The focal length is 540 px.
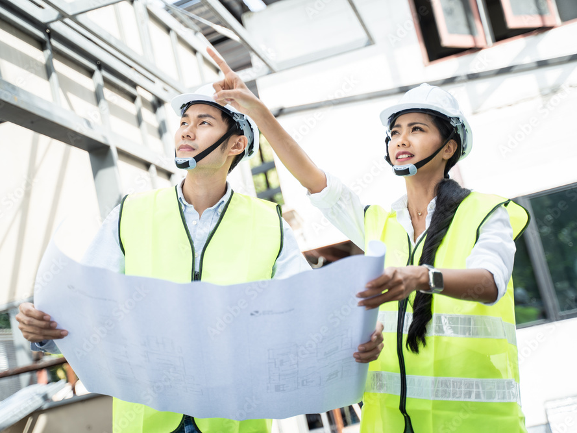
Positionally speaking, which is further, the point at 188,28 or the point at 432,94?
the point at 188,28

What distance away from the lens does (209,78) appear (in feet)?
26.5

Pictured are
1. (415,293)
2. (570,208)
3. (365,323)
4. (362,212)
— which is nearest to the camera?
(365,323)

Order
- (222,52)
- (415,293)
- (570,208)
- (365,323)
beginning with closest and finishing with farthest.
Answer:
(365,323) < (415,293) < (570,208) < (222,52)

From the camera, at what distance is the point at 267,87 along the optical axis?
26.8 feet

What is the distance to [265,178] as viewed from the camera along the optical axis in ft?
39.5

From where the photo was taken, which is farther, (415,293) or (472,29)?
(472,29)

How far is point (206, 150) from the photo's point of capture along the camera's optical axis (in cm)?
195

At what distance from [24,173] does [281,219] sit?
534 centimetres

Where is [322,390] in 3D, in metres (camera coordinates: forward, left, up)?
(1.38, -0.09, -0.45)

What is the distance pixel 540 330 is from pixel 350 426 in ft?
8.95

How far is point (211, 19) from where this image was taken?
7.86 meters

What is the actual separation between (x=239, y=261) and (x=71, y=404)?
3.62 m

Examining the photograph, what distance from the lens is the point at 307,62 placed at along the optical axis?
637cm

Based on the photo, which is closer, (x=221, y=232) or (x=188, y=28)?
(x=221, y=232)

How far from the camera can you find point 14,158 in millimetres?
6273

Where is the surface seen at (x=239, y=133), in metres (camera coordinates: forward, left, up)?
(2.13, 0.19, 0.33)

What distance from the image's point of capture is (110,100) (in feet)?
16.5

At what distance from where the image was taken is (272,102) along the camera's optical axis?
8082 millimetres

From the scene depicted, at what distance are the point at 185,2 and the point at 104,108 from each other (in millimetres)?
3198

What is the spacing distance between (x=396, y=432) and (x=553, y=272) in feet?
19.7

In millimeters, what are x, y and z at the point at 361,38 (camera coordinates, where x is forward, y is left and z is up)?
(7730, -1045, 2538)

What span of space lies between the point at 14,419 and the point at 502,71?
6.74m
